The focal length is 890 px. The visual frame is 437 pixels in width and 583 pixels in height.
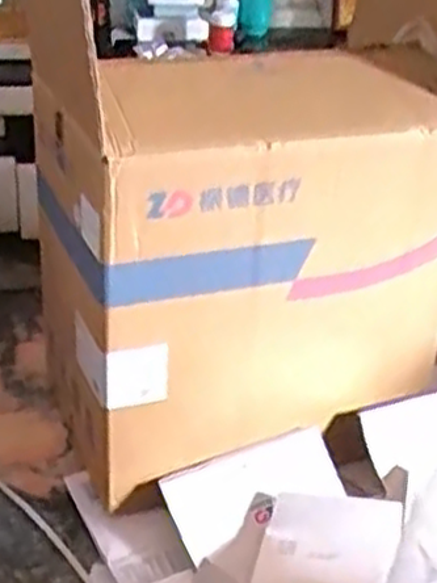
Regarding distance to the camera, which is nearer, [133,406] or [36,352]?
[133,406]

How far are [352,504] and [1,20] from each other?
1234 millimetres

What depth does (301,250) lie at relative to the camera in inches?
46.95

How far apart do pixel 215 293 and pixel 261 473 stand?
0.306 m

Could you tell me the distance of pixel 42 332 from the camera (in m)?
1.577

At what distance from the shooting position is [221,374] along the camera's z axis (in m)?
1.234

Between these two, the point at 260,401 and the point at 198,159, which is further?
the point at 260,401

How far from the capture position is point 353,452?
53.41 inches

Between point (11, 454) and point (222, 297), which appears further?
point (11, 454)

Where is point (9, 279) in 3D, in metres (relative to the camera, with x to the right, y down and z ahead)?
(-0.425, -0.025, 1.801)

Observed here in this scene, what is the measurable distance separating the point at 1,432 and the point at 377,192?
704 millimetres

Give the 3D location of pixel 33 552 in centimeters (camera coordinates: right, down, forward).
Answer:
(-26.5, 37.3, 125.8)

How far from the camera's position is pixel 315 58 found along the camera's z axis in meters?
1.175

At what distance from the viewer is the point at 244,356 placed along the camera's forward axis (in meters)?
1.236

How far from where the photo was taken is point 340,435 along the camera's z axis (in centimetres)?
134.1

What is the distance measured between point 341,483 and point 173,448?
0.262 meters

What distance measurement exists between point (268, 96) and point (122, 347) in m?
0.372

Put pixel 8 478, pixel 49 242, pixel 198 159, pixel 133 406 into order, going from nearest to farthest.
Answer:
pixel 198 159 → pixel 133 406 → pixel 8 478 → pixel 49 242

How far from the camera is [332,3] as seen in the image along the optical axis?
2128 mm

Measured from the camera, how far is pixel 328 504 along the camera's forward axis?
1.218 m

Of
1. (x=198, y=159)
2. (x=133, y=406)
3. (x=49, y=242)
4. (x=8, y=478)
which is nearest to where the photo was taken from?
(x=198, y=159)

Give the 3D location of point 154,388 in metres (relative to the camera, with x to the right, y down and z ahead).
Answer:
(-0.087, 0.131, 1.202)

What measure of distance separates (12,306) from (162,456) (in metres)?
0.565
